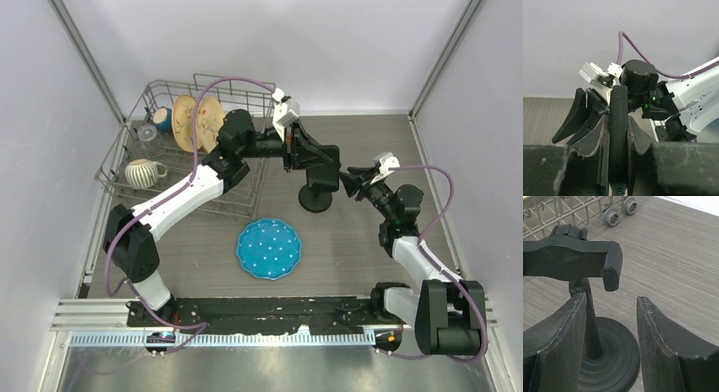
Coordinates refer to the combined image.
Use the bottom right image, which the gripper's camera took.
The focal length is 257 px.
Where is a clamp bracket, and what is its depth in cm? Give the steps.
Pixel: (558, 261)
Edges: (559, 279), (561, 225)
Span in the image = √((561 - 559)² + (279 - 225)²) = 54 px
Actual span ≈ 3.7 cm
Depth = focal length · actual span / span in the image = 257 · 3.7 / 54 = 17.6 cm
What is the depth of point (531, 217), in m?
0.527
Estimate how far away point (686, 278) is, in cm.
41.0
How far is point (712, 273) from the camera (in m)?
0.416
